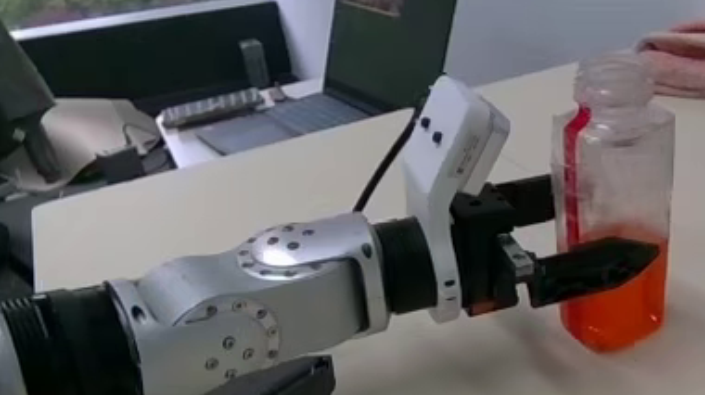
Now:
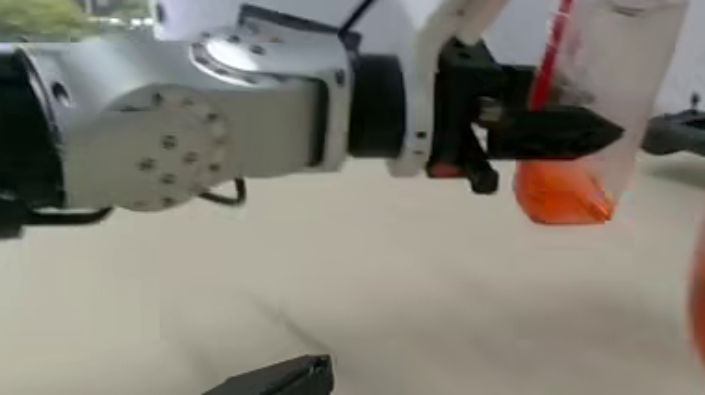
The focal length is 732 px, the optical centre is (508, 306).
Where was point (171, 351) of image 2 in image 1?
hidden
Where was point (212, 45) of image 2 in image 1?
moved
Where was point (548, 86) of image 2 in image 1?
moved
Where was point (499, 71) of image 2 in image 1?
moved
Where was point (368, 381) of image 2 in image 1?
[485, 373]
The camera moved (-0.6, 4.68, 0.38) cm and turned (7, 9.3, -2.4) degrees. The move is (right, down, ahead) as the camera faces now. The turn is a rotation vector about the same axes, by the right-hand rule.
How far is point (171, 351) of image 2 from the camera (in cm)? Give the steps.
In image 1: hidden, so can't triangulate
Estimated depth ≈ 41.5 cm
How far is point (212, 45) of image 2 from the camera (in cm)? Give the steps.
In image 1: it moved, so can't triangulate
Estimated depth ≈ 32.0 cm
